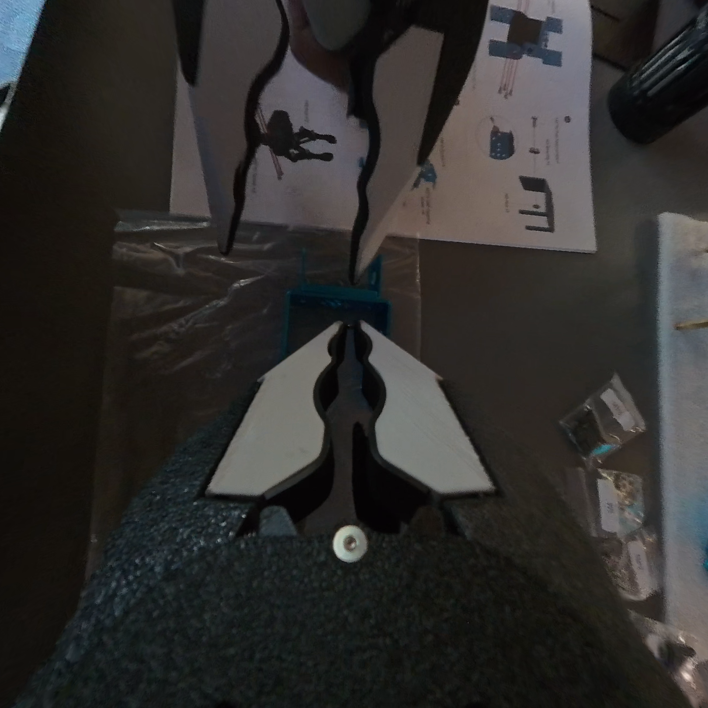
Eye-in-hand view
- Given the white paper sheet at [498, 191] and the spot at [420, 439], return the one closer to the camera.
- The spot at [420, 439].
- Can you tell how far the counter at [498, 344] is from the camera?
- ~19.9 cm.
- depth from camera for the spot at [631, 383]
- ~21.4 cm.
- Estimate the camera's range to the spot at [152, 695].
- ~3.7 cm.
- Depth check: is the spot at [90, 101] in front of the spot at [166, 476] from the camera's point of view?
- No.
- Camera-to-spot at [316, 201] range?
- ~18.6 cm.
- the depth at the spot at [434, 260]?
- ~19.7 cm.
- Length of the straight line joining the white paper sheet at [498, 191] and the counter at [498, 344]?
- ~10.9 cm.
